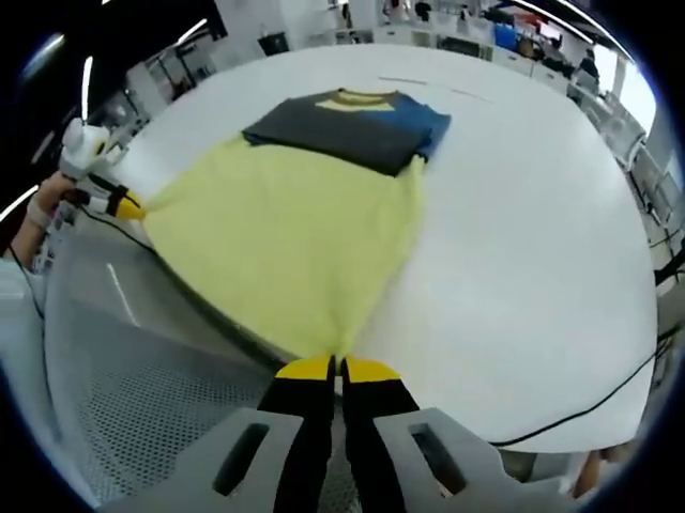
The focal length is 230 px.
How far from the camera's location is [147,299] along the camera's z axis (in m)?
0.232

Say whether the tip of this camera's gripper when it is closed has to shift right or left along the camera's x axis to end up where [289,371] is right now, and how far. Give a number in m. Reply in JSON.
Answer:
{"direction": "left", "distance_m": 0.033}

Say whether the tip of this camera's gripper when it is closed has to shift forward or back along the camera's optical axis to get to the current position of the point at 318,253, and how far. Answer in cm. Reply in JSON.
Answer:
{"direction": "forward", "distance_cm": 6.5}

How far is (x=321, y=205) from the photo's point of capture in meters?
0.223

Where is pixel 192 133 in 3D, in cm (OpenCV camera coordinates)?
(-41.5, -35.2, 47.6)

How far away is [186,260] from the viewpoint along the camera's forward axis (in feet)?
0.677

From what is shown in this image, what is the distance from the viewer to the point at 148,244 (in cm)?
27.9

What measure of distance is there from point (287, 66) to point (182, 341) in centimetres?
96.2

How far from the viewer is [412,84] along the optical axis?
374 mm

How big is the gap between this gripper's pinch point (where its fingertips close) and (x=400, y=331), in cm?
5.0

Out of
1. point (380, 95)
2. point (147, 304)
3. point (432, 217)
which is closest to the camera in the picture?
point (432, 217)

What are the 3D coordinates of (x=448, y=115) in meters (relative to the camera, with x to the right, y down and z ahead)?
(0.183, -0.233, 0.289)

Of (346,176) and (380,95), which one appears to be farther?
(380,95)

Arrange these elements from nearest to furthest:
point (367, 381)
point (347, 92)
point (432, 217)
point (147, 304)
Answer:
point (367, 381)
point (432, 217)
point (147, 304)
point (347, 92)

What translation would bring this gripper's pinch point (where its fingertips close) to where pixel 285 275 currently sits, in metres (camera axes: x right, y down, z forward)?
(-0.055, -0.040, 0.056)

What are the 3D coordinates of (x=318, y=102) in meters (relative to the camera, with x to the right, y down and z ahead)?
(-0.038, -0.298, 0.362)

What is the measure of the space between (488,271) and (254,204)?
251 mm

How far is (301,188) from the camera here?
240 mm

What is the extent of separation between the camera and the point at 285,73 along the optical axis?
58.7 cm

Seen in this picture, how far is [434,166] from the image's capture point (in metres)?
0.237

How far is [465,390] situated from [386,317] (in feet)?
0.288

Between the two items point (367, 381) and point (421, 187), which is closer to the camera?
point (367, 381)

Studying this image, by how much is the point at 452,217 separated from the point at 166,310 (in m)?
0.347

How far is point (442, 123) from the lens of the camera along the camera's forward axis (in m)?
0.276

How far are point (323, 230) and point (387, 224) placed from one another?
58 mm

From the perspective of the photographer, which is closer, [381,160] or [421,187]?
[421,187]

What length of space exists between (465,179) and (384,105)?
208 mm
